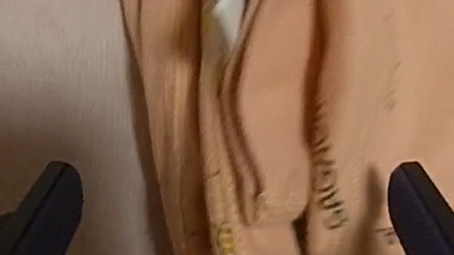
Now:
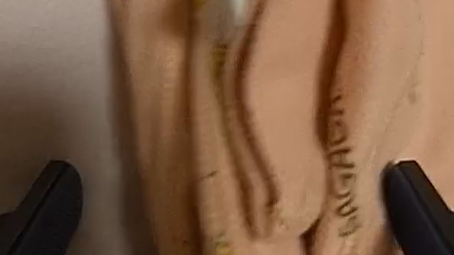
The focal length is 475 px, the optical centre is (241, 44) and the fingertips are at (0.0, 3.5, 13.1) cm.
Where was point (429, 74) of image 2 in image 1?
[411, 84]
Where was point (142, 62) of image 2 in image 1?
[155, 81]
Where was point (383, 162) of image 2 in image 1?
[366, 161]
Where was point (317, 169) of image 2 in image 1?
[301, 166]
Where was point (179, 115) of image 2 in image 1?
[188, 126]
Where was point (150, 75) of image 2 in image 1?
[162, 93]
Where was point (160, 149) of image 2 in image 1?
[173, 155]
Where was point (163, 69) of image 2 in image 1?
[173, 87]
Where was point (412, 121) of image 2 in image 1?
[391, 125]
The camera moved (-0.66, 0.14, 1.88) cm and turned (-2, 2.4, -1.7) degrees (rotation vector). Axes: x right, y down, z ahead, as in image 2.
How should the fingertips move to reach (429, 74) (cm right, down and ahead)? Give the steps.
Same point in image 1: (411, 84)
Lens distortion: noticeable, but triangulation still works here
Without the rotation = (411, 84) rotated by (2, -2.4, 1.7) degrees = (387, 72)
Disparity in x = 387 - 429 = -42 px
Pixels from centre = 387 - 241 = 146 px
Depth = (focal length * move right - pixels from centre * move ahead) / disparity = (475 * (-0.66) - 146 * 1.88) / (-42) = (-313.5 - 274.48) / (-42) = -587.98 / (-42) = 14.0 cm
Right of the camera ~ 5.9 cm
Down from the camera ~ 0.9 cm
Offset = (right, down, depth) - fingertips = (5.9, 0.9, 14.0) - (0.0, 3.5, 13.1) = (5.9, -2.6, 0.9) cm
Is that point where the fingertips would close? no
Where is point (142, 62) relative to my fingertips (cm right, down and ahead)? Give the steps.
Same point in image 1: (155, 81)
Lens distortion: small
Without the rotation = (155, 81) rotated by (2, -2.4, 1.7) degrees = (134, 62)
Disparity in x = 134 - 142 = -8 px, too small to triangulate
Estimated depth ~ 11.7 cm
Right of the camera = (x - centre x) * depth / focal length = (142 - 241) * 11.7 / 475 = -2.4 cm
Down from the camera = (y - centre y) * depth / focal length = (62 - 44) * 11.7 / 475 = 0.4 cm
Offset = (right, down, depth) - fingertips = (-2.4, 0.4, 11.7) - (0.0, 3.5, 13.1) = (-2.4, -3.1, -1.4) cm
Is that point where the fingertips would close? no
